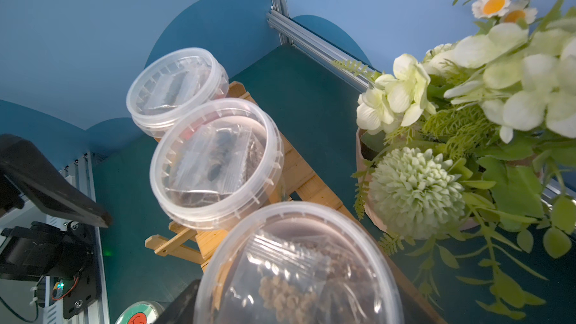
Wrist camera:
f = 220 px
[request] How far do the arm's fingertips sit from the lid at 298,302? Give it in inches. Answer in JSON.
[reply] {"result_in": 1}
